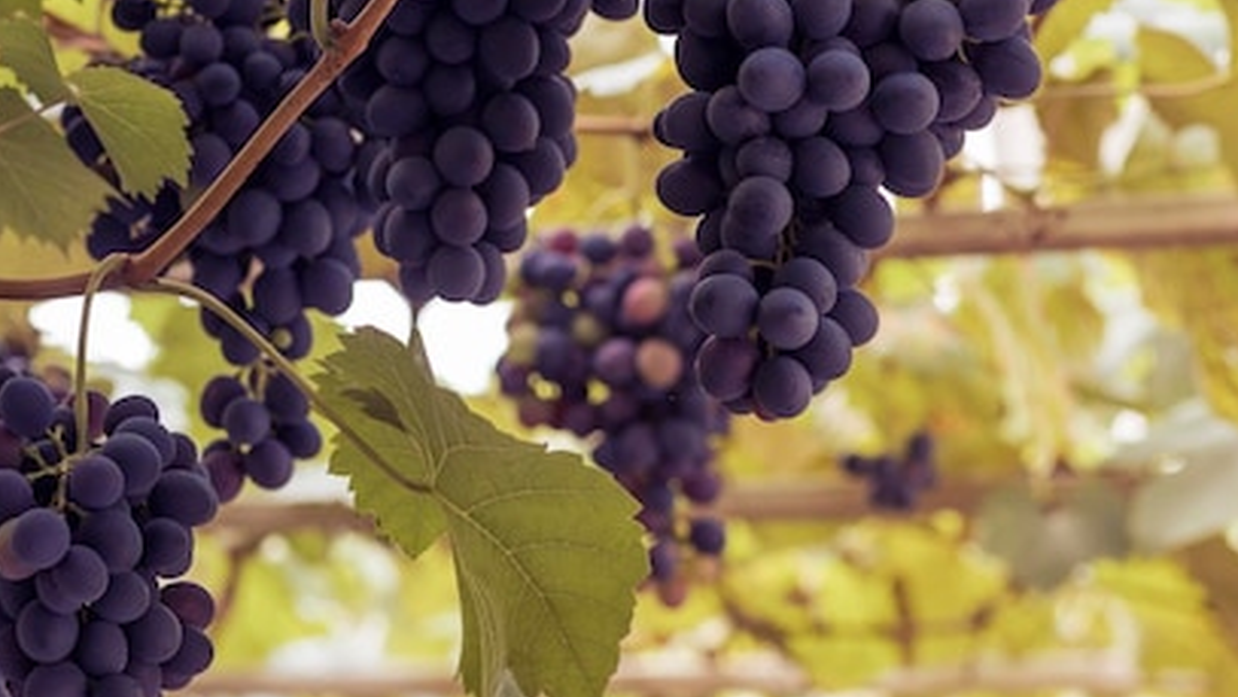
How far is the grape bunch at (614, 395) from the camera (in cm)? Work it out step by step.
Opposite edges: (597, 231), (668, 604)
True size ≈ 30.6 cm
Size in the image = √((668 − 597)² + (604 − 231)²) = 380 px
Focal length ≈ 2050 px
Depth = focal length × true size / size in the image = 2050 × 30.6 / 380 = 165.1 cm
